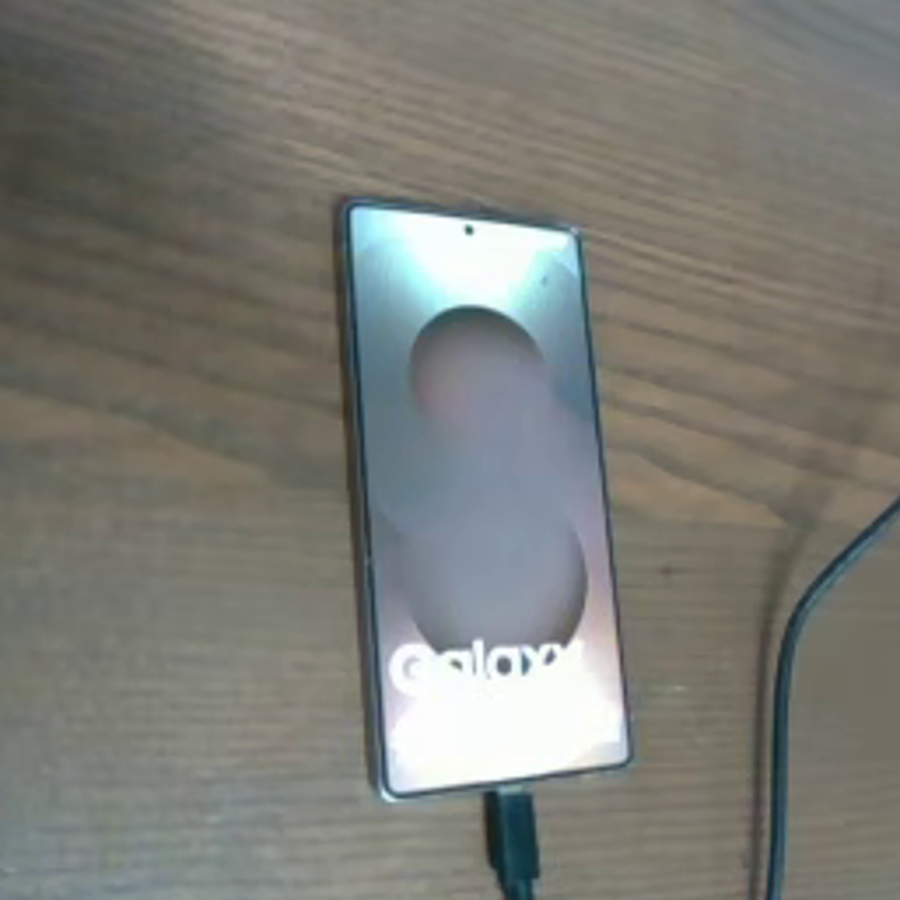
Operator: Looking at this picture, how long is the phone at pixel <481, 485>?
Robot: Approximately 6.3 inches.
Operator: Need depth of the phone at pixel <481, 485> from the camera.
Robot: Approximately 12.8 inches.
